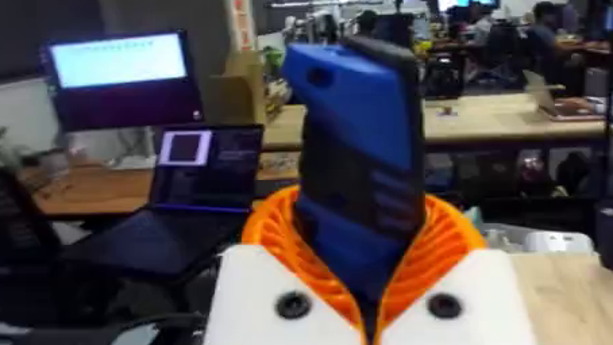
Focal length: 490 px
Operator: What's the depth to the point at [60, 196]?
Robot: Maybe 1.75 m.
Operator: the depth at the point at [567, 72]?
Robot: About 4.88 m.
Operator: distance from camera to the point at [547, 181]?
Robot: Roughly 2.71 m from the viewpoint.
